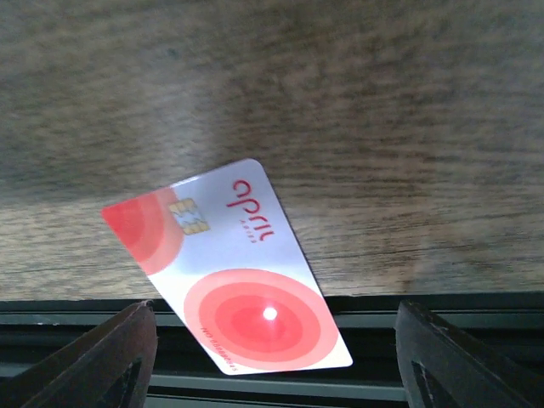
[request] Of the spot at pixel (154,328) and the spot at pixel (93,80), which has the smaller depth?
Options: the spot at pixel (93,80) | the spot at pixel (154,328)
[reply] the spot at pixel (93,80)
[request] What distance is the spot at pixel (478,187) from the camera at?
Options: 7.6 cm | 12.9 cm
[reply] 7.6 cm
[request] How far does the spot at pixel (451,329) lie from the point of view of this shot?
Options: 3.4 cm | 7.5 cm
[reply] 7.5 cm
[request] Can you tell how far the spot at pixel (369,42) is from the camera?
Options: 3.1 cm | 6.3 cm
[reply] 6.3 cm
